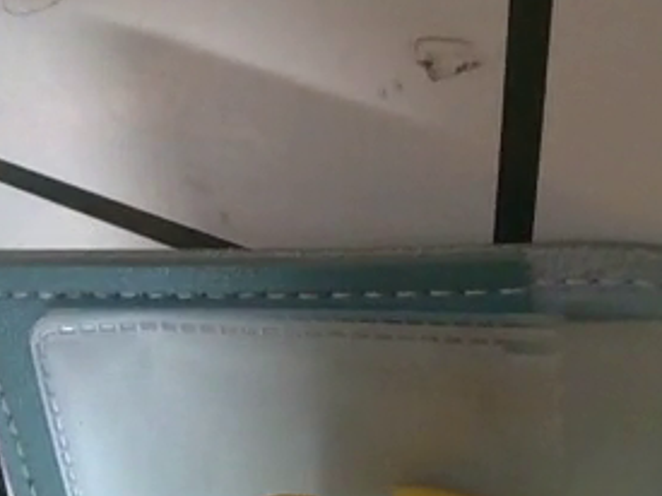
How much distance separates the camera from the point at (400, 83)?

90 millimeters

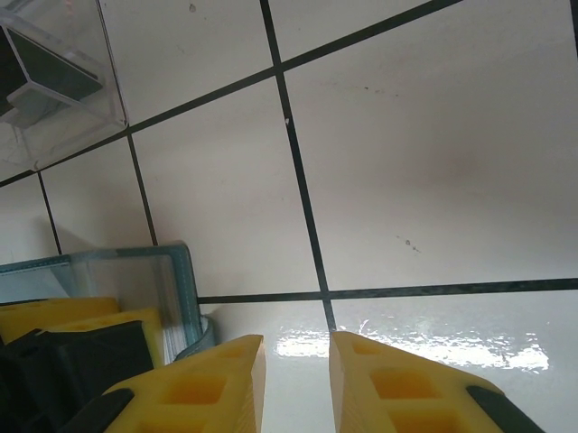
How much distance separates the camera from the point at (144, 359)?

155 millimeters

